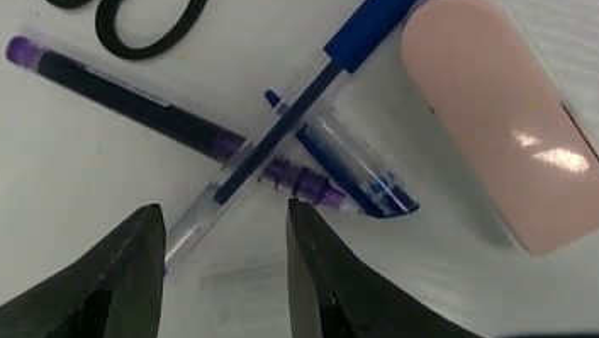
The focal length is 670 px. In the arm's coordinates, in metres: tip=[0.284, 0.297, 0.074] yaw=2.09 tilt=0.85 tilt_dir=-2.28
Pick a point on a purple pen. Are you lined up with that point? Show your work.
Purple pen: pixel (92, 84)
Spot straight below the gripper: (284, 188)
Error right in the picture ≈ -0.060 m
Error up in the picture ≈ 0.030 m
Picture right, in the arm's axes = (cos(yaw), sin(yaw)) = (cos(2.09), sin(2.09)) = (-0.496, 0.868)
Picture up, in the arm's axes = (-sin(yaw), cos(yaw)) = (-0.868, -0.496)
Move = error right × picture right + error up × picture up = -0.060 × (-0.496, 0.868) + 0.030 × (-0.868, -0.496) = (0.004, -0.067) m
New position = tip + move = (0.284, 0.297) + (0.004, -0.067) = (0.288, 0.230) m
Length of the move = √(0.004² + (-0.067)²) = 0.067 m
Lined up (within 0.02 m)? 0.067 ≥ 0.02, so no
